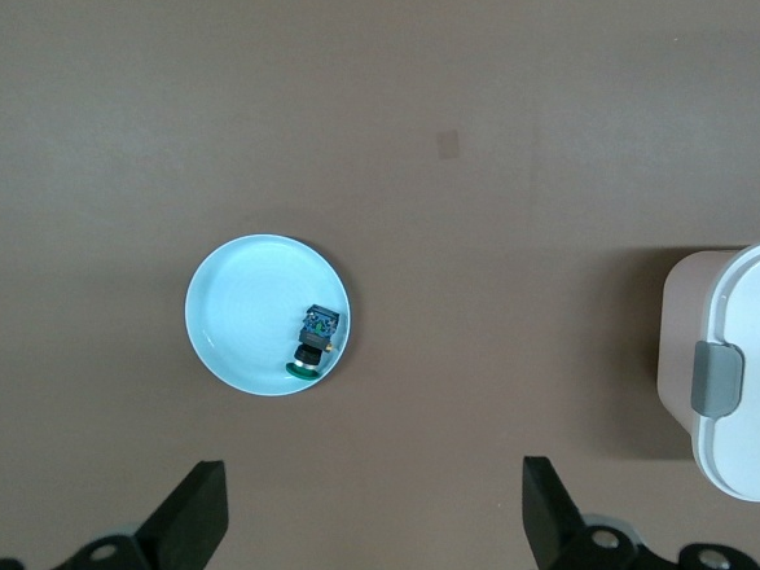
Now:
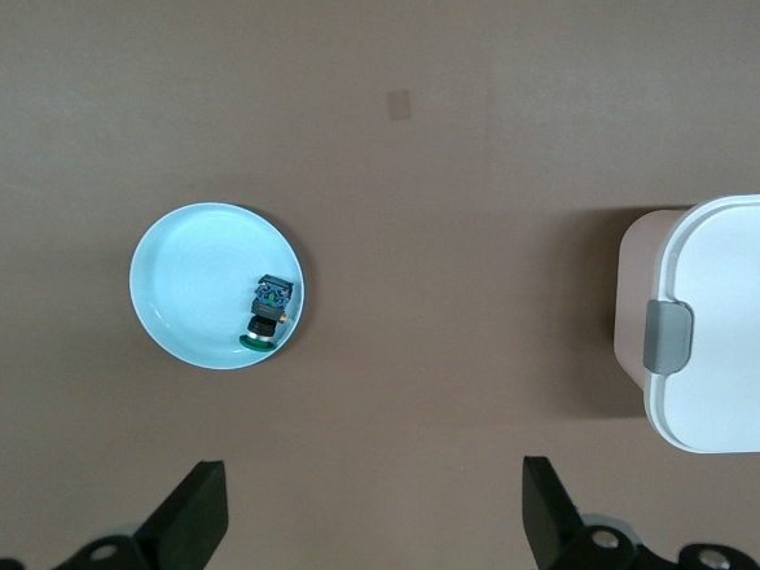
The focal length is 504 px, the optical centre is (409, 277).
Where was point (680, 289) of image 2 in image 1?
[730, 331]
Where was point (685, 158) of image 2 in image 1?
[731, 200]
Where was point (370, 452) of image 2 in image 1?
[408, 484]
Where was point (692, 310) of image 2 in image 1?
[742, 353]
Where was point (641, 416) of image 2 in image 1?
[688, 459]
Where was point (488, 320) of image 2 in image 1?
[530, 356]
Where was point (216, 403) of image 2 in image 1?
[260, 428]
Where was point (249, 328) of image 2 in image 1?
[295, 356]
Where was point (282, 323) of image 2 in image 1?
[328, 352]
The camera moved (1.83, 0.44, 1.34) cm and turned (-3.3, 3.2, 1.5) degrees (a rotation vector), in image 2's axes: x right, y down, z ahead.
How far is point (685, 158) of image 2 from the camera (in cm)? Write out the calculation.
In image 1: (731, 200)
Lens distortion: small
Without the rotation = (731, 200) rotated by (3.3, -3.2, -1.5) degrees = (693, 165)
Disparity in x = 693 - 685 = 8 px, too small to triangulate
Depth by eye ≈ 54.4 cm
